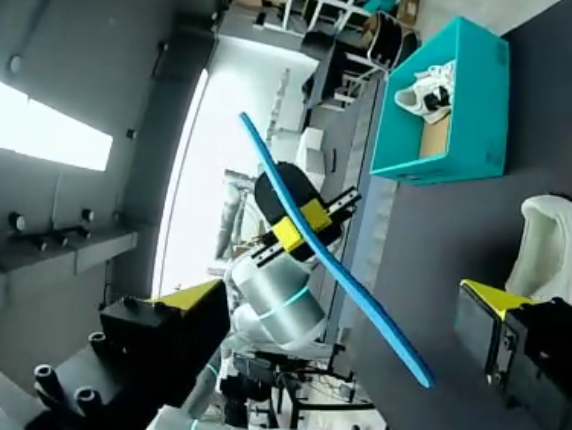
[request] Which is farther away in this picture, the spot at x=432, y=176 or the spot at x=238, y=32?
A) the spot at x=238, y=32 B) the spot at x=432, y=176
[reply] A)
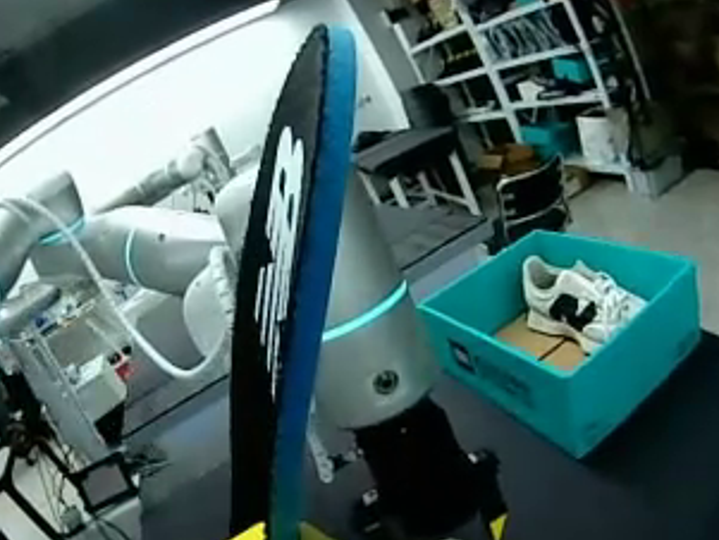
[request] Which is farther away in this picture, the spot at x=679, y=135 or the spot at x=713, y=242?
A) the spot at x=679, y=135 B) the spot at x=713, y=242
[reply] A)
